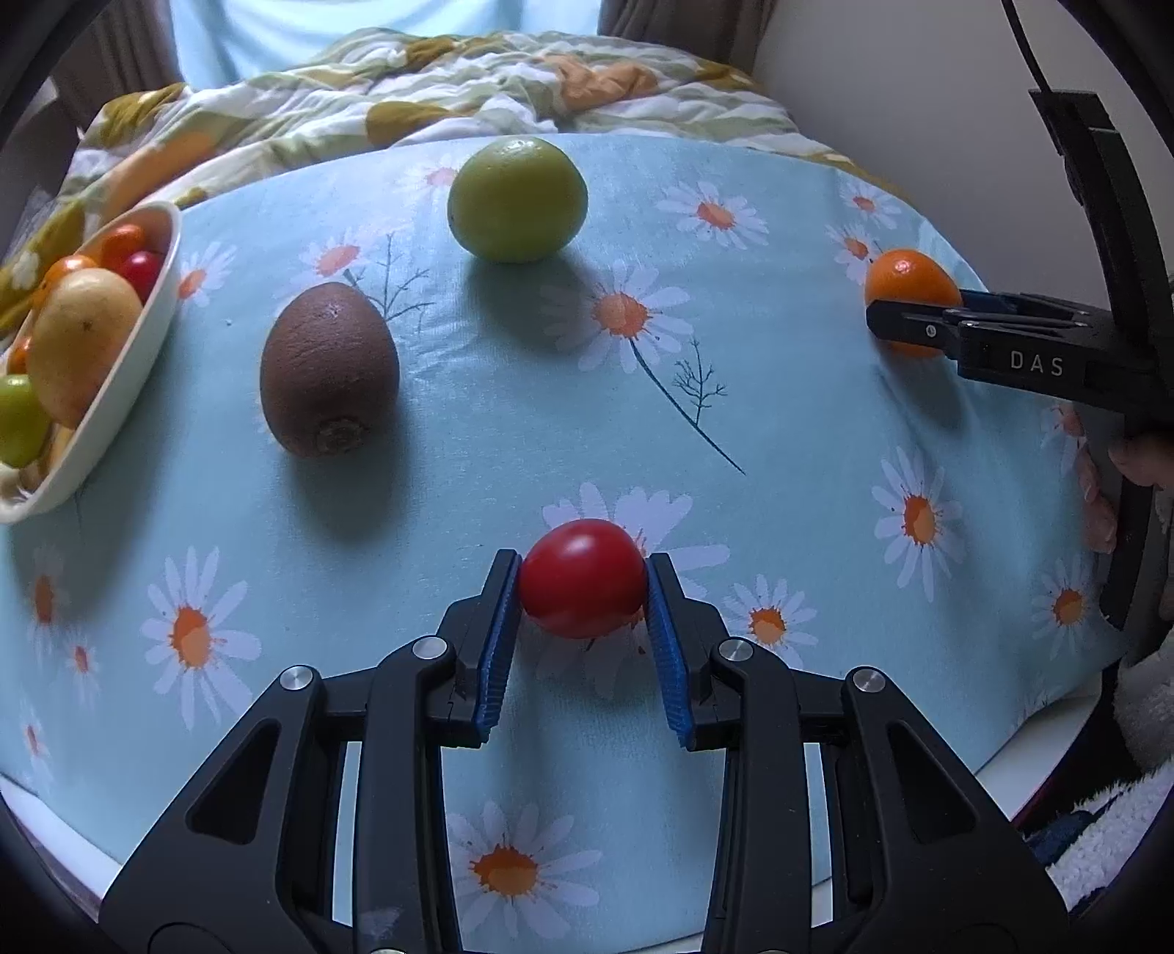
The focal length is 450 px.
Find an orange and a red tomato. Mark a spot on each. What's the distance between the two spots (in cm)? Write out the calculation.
Orange: pixel (902, 273), depth ≈ 16.5 cm
Red tomato: pixel (585, 577), depth ≈ 10.4 cm
Offset in the image plane ≈ 19.0 cm
Depth offset = 16.5 − 10.4 = 6.1 cm
Distance = √(offset in the image plane² + depth offset²) = √(19.0² + 6.1²) = 20.0 cm
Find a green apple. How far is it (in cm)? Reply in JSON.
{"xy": [519, 197], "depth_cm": 14.5}
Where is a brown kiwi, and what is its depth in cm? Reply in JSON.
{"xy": [328, 359], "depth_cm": 11.5}
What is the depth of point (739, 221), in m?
0.214
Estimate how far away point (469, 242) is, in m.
0.158
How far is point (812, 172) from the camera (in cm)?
26.0
